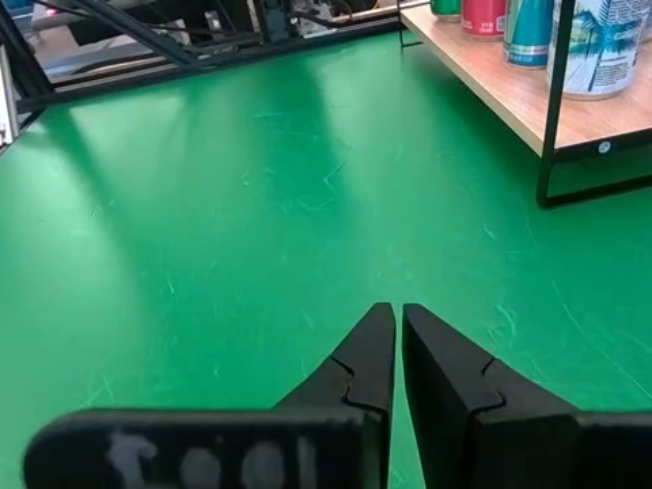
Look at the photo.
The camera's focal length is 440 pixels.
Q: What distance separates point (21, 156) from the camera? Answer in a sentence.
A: The depth of point (21, 156) is 53.2 centimetres.
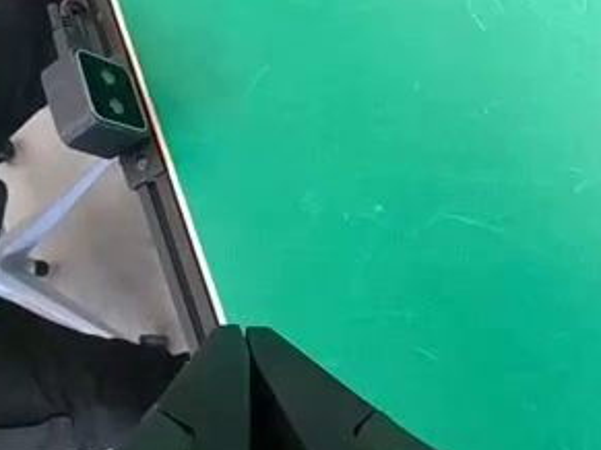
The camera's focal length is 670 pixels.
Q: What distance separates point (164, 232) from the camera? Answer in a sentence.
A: The depth of point (164, 232) is 35.8 centimetres.
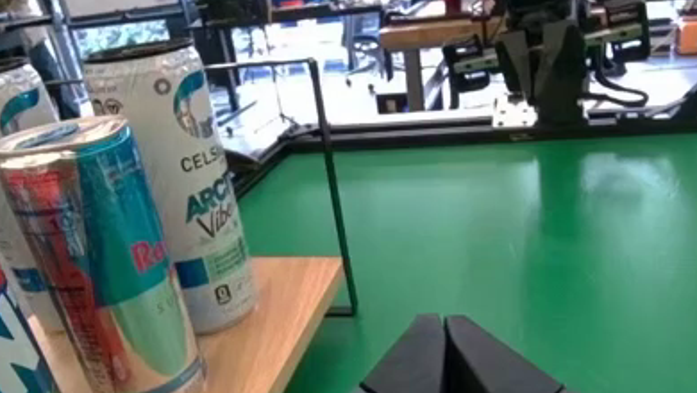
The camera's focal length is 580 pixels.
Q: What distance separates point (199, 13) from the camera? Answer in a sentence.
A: The depth of point (199, 13) is 374.5 centimetres.
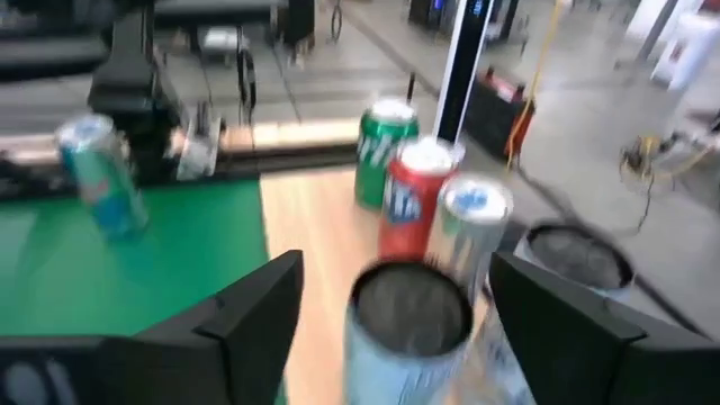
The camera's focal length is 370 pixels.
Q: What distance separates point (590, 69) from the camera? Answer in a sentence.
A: The depth of point (590, 69) is 385.8 centimetres.
